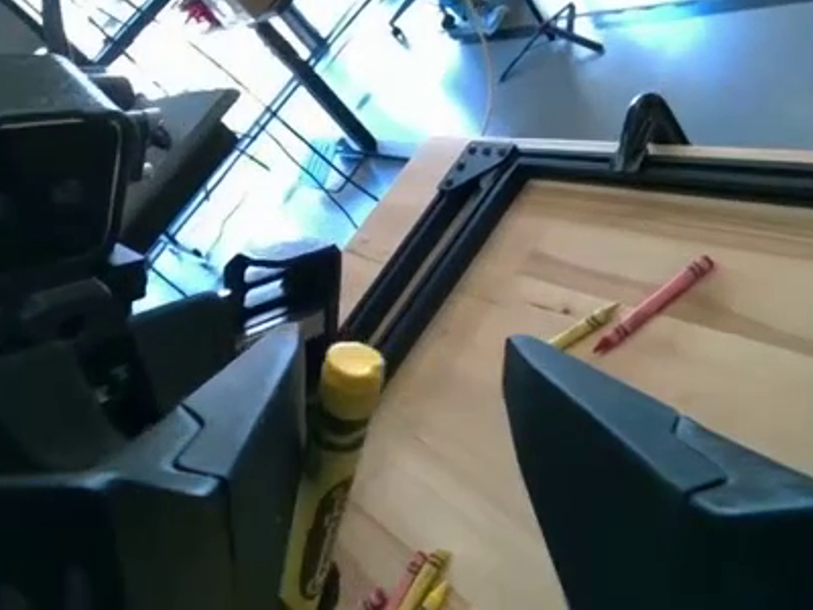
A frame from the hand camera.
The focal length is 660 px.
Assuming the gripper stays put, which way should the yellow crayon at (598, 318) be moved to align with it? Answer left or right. left
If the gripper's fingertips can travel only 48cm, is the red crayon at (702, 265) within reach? yes
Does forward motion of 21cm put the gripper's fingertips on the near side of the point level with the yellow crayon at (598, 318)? yes
